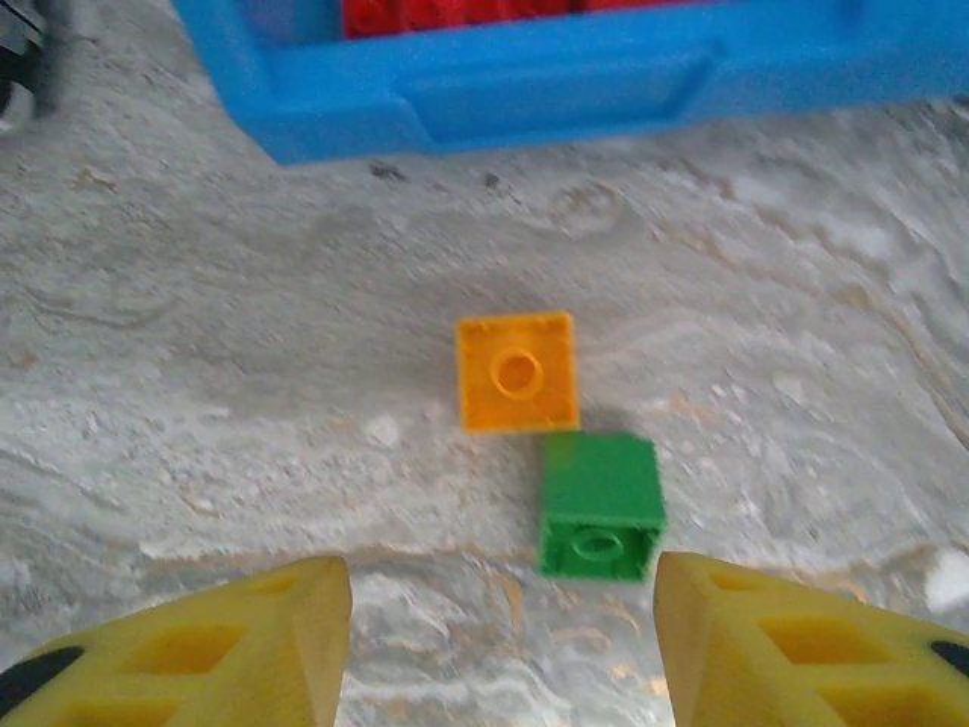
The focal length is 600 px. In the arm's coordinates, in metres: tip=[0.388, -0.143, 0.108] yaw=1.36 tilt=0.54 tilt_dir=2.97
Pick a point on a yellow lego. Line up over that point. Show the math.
Yellow lego: at (517, 359)
Going straight down, the gripper lands at: (507, 507)
Gap right in the picture ≈ 0.003 m
Gap up in the picture ≈ 0.043 m
Picture right, in the arm's axes = (cos(yaw), sin(yaw)) = (cos(1.36), sin(1.36)) = (0.209, 0.978)
Picture up, in the arm's axes = (-sin(yaw), cos(yaw)) = (-0.978, 0.209)
Move = gap right × picture right + gap up × picture up = 0.003 × (0.209, 0.978) + 0.043 × (-0.978, 0.209) = (-0.041, 0.012) m
Target = tip + move = (0.388, -0.143) + (-0.041, 0.012) = (0.347, -0.131) m
Length of the move = √((-0.041)² + 0.012²) = 0.043 m
Lined up already (within 0.02 m)? 0.043 ≥ 0.02, so no
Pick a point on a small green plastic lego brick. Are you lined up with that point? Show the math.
Small green plastic lego brick: at (603, 514)
Going straight down, the gripper lands at: (507, 507)
Gap right in the picture ≈ 0.024 m
Gap up in the picture ≈ 0.002 m
Picture right, in the arm's axes = (cos(yaw), sin(yaw)) = (cos(1.36), sin(1.36)) = (0.209, 0.978)
Picture up, in the arm's axes = (-sin(yaw), cos(yaw)) = (-0.978, 0.209)
Move = gap right × picture right + gap up × picture up = 0.024 × (0.209, 0.978) + 0.002 × (-0.978, 0.209) = (0.003, 0.024) m
Target = tip + move = (0.388, -0.143) + (0.003, 0.024) = (0.391, -0.119) m
Length of the move = √(0.003² + 0.024²) = 0.024 m
Lined up (within 0.02 m)? 0.024 ≥ 0.02, so no
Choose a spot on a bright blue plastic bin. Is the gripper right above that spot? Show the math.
Bright blue plastic bin: at (318, 97)
Going straight down, the gripper lands at: (507, 507)
Gap right in the picture ≈ -0.042 m
Gap up in the picture ≈ 0.098 m
Picture right, in the arm's axes = (cos(yaw), sin(yaw)) = (cos(1.36), sin(1.36)) = (0.209, 0.978)
Picture up, in the arm's axes = (-sin(yaw), cos(yaw)) = (-0.978, 0.209)
Move = gap right × picture right + gap up × picture up = -0.042 × (0.209, 0.978) + 0.098 × (-0.978, 0.209) = (-0.105, -0.021) m
Target = tip + move = (0.388, -0.143) + (-0.105, -0.021) = (0.283, -0.164) m
Length of the move = √((-0.105)² + (-0.021)²) = 0.107 m
Lined up (within 0.02 m)? 0.107 ≥ 0.02, so no
